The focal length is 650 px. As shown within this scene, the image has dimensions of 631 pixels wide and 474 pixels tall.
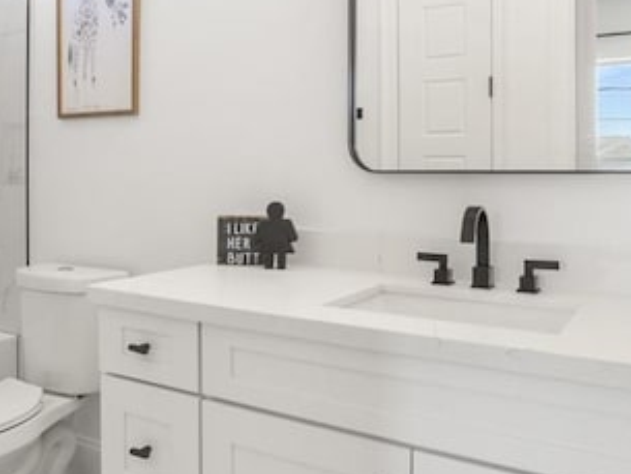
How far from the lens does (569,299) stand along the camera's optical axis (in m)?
1.39

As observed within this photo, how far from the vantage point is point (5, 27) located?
237 cm

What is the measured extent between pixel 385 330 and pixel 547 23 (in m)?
0.80

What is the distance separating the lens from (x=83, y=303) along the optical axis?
79.2 inches

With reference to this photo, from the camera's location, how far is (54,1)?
2.23 meters

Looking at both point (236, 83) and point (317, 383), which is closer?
point (317, 383)

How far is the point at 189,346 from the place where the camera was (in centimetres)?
131

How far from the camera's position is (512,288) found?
4.89 feet

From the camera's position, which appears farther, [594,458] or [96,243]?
[96,243]

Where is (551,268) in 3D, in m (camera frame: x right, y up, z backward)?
(0.50, -0.06, -1.40)

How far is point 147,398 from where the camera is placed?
1.38m

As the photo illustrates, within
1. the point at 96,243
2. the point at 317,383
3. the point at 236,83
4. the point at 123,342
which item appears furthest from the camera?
the point at 96,243

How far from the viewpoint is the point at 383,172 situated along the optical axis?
1.64 m

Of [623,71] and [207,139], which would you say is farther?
[207,139]

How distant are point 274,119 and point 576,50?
2.61ft

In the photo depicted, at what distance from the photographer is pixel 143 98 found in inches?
80.1

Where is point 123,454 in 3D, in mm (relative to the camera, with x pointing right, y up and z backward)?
(-422, -469, -1437)

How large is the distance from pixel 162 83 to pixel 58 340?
872 mm

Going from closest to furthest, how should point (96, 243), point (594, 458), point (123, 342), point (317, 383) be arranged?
point (594, 458) < point (317, 383) < point (123, 342) < point (96, 243)

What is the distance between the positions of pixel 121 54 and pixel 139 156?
341mm

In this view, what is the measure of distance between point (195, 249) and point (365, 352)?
3.23 ft

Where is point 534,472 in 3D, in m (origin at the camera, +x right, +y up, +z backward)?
(0.32, -0.35, -1.01)

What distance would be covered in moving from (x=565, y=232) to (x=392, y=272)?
0.42 m
